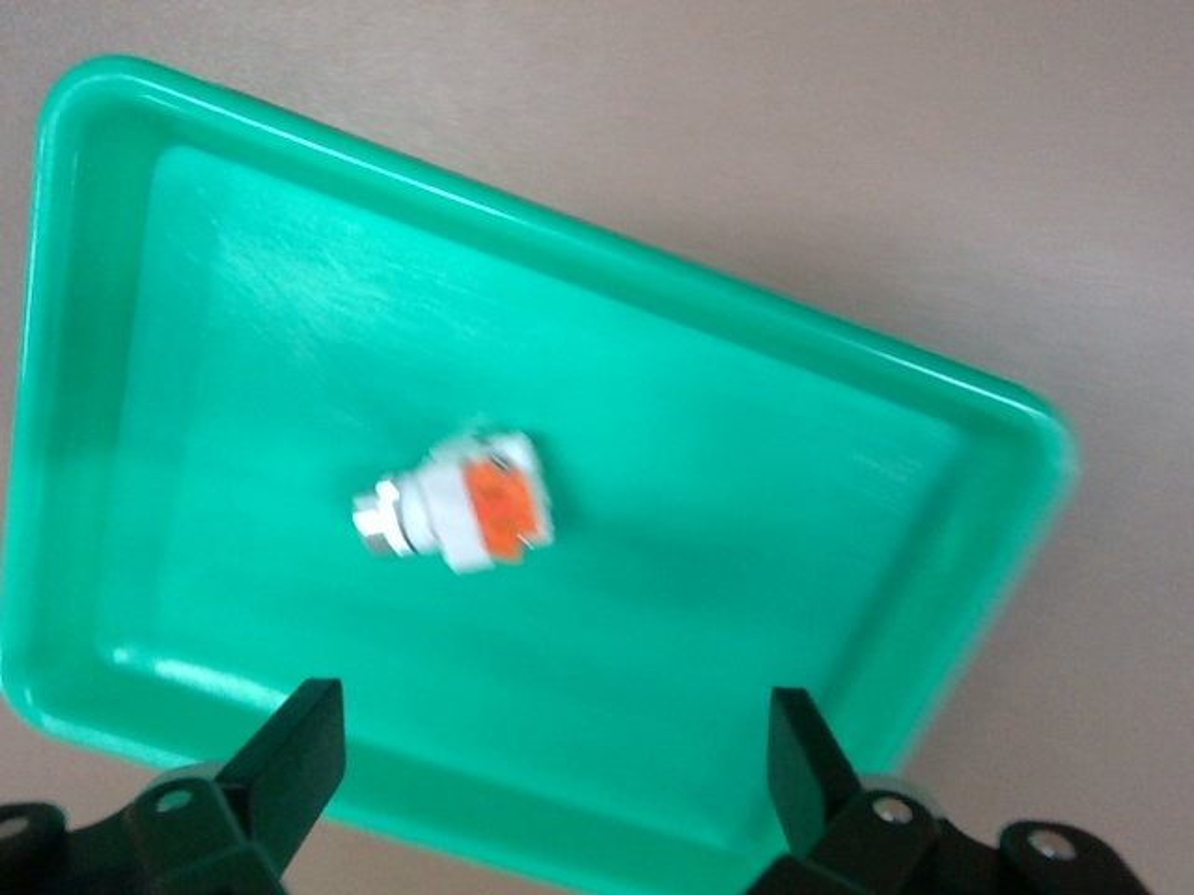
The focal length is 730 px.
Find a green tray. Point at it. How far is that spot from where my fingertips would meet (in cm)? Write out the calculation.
Where the fingertips would meet: pixel (557, 728), depth ≈ 16.4 cm
Green tray: pixel (275, 302), depth ≈ 24.8 cm
Ahead = object depth - fingertip depth = 24.8 - 16.4 = 8.4 cm
Right of the fingertips ≈ -10.2 cm
Down from the fingertips ≈ -11.5 cm
Straight-line distance = √(ahead² + right² + down²) = √(8.4² + (-10.2)² + (-11.5)²) = 17.5 cm
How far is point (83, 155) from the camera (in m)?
0.21
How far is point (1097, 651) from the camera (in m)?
0.29
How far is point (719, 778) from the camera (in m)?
0.31
